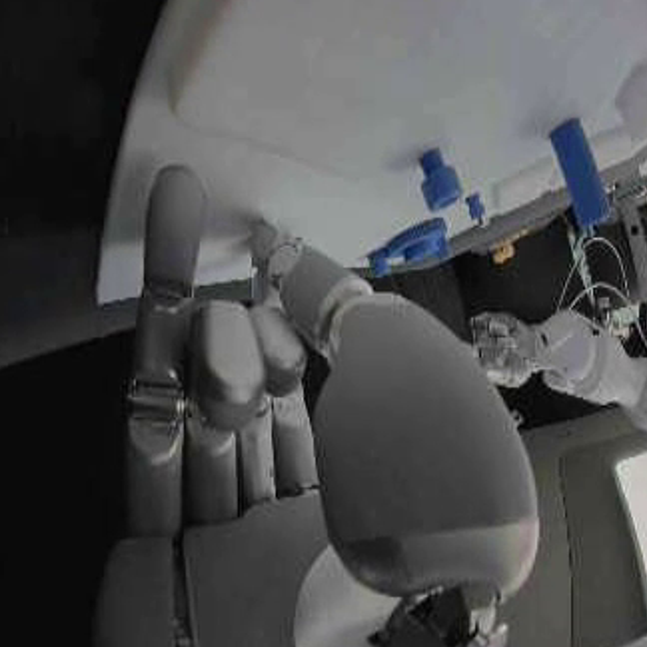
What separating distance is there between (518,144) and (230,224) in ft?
0.41

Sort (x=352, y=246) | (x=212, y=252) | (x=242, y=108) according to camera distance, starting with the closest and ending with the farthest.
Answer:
1. (x=242, y=108)
2. (x=212, y=252)
3. (x=352, y=246)

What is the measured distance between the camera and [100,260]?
0.265ft

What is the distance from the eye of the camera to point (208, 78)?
0.03 m

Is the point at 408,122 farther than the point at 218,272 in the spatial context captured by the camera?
No

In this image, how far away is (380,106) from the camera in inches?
1.98

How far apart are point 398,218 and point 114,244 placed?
6.68 inches

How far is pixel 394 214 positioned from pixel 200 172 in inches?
5.21

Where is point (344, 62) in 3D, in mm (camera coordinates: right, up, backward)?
(3, 34, -37)

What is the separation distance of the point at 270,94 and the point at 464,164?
9.6 cm

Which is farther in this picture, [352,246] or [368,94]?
[352,246]

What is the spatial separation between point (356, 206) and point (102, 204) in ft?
0.37

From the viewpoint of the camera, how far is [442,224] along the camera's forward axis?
0.22 meters

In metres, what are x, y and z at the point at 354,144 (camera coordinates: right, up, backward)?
(0.008, 0.036, -0.062)

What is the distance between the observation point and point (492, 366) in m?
0.39

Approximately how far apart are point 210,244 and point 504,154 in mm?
138

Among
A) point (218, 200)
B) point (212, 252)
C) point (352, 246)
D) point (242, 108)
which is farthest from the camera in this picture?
point (352, 246)

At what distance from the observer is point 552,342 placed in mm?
344

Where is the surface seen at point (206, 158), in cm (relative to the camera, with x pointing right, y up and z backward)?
(-3.1, 3.6, -6.4)

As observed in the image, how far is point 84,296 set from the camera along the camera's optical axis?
0.339ft

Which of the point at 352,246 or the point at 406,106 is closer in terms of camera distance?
the point at 406,106

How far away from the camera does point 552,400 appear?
2.41 m

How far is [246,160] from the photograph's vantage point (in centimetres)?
7.1
